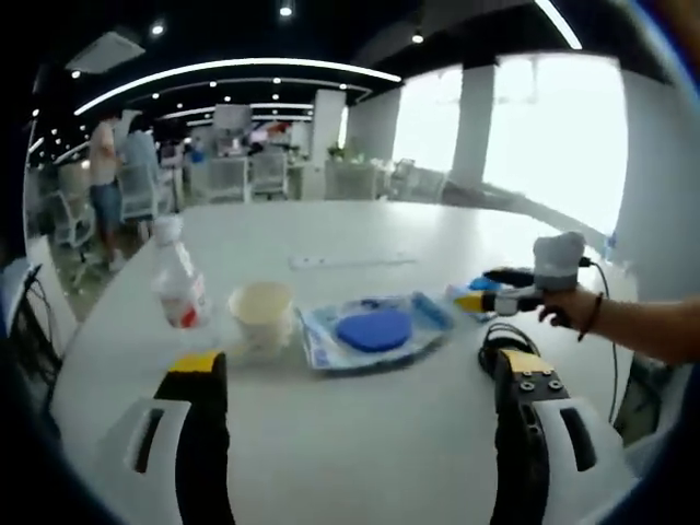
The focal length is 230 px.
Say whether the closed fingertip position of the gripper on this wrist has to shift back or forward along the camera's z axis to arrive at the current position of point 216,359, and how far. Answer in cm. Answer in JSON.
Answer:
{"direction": "back", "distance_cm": 4.0}

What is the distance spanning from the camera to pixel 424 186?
2.565 meters

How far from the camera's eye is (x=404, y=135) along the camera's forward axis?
3860 mm

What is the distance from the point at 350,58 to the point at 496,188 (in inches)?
131.39

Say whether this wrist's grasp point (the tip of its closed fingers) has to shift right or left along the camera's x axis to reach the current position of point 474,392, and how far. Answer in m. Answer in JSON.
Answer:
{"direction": "right", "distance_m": 0.143}

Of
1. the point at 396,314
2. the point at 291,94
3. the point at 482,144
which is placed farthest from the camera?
the point at 291,94

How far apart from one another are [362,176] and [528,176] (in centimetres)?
172.8

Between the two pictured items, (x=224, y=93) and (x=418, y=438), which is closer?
(x=418, y=438)

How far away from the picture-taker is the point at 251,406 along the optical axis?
0.606 feet

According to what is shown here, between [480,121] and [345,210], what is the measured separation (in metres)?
2.586

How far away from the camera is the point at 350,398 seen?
0.215 metres

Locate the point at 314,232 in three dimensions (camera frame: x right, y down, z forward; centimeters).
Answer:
(-12.6, -6.9, 64.6)

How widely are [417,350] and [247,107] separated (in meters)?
3.421

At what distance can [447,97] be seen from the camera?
106.71 inches

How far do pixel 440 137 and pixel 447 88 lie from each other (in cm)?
85.2

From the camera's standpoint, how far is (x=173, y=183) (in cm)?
237.1

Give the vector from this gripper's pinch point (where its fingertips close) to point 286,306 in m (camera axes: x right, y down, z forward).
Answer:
(-0.074, 0.002, 0.108)

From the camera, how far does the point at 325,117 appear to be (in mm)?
4734

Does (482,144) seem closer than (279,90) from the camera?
Yes

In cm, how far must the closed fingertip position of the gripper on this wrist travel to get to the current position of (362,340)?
16.7

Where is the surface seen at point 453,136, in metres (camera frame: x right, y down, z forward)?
(1.335, -1.711, 2.790)

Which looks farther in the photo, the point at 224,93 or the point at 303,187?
the point at 224,93

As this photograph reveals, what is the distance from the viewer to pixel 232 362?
23.0 centimetres

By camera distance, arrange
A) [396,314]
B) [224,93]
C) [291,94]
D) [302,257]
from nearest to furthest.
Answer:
[396,314], [302,257], [224,93], [291,94]

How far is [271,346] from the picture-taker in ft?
0.742

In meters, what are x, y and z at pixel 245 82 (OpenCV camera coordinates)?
(-2.524, -3.867, 3.610)

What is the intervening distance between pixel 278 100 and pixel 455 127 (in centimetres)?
486.3
